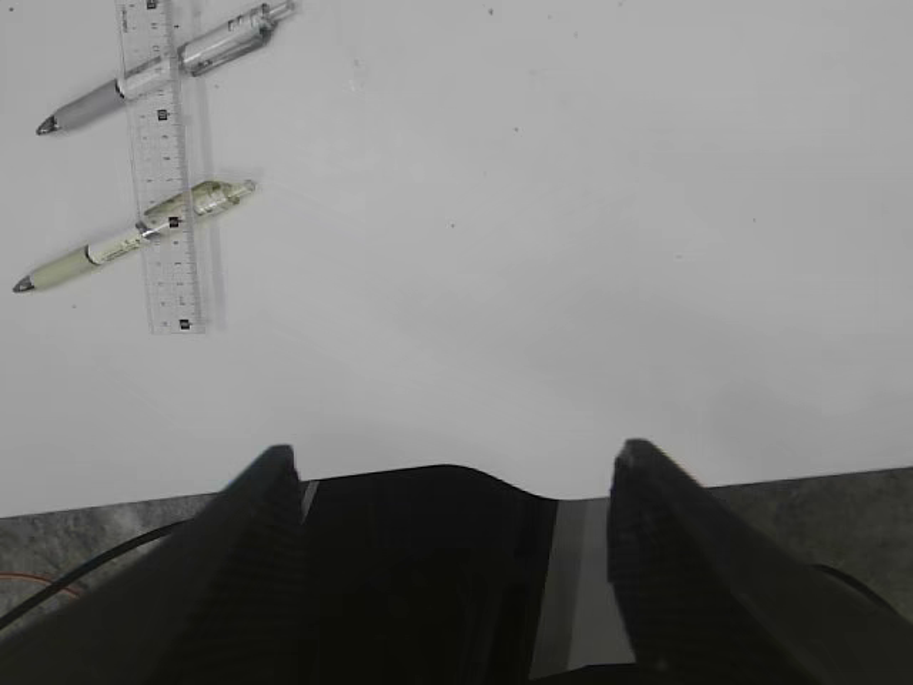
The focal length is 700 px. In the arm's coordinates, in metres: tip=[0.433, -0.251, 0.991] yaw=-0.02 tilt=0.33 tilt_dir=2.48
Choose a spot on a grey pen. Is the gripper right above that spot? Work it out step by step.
Grey pen: at (248, 32)
Going straight down, the gripper lands at: (561, 270)
Error right in the image ≈ -0.146 m
Error up in the image ≈ 0.104 m
Image right, in the arm's axes = (cos(yaw), sin(yaw)) = (cos(-0.02), sin(-0.02)) = (1.000, -0.020)
Image up, in the arm's axes = (-sin(yaw), cos(yaw)) = (0.020, 1.000)
Move = error right × image right + error up × image up = -0.146 × (1.000, -0.020) + 0.104 × (0.020, 1.000) = (-0.144, 0.107) m
Goal = tip + move = (0.433, -0.251) + (-0.144, 0.107) = (0.289, -0.144) m
Length of the move = √((-0.144)² + 0.107²) = 0.179 m
Lined up (within 0.02 m)? 0.179 ≥ 0.02, so no
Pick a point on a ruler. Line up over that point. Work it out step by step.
Ruler: at (176, 257)
Going straight down, the gripper lands at: (561, 270)
Error right in the image ≈ -0.187 m
Error up in the image ≈ 0.000 m
Image right, in the arm's axes = (cos(yaw), sin(yaw)) = (cos(-0.02), sin(-0.02)) = (1.000, -0.020)
Image up, in the arm's axes = (-sin(yaw), cos(yaw)) = (0.020, 1.000)
Move = error right × image right + error up × image up = -0.187 × (1.000, -0.020) + 0.000 × (0.020, 1.000) = (-0.187, 0.004) m
Goal = tip + move = (0.433, -0.251) + (-0.187, 0.004) = (0.246, -0.247) m
Length of the move = √((-0.187)² + 0.004²) = 0.187 m
Lined up to begin with (within 0.02 m)? 0.187 ≥ 0.02, so no
